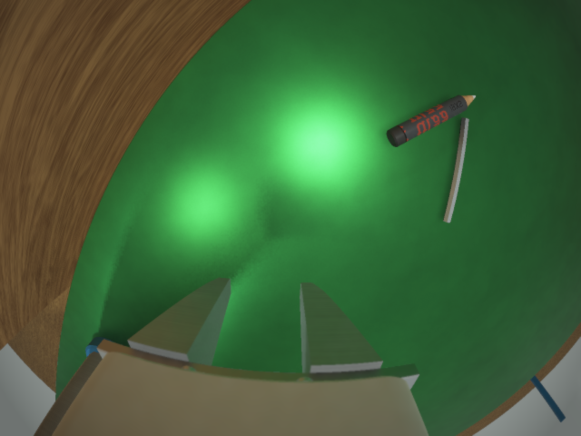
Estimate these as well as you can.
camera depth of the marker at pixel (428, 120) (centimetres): 13.5
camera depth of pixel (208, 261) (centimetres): 18.0
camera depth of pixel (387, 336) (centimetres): 20.6
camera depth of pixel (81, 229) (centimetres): 69.5
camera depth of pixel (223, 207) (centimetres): 16.7
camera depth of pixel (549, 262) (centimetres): 18.8
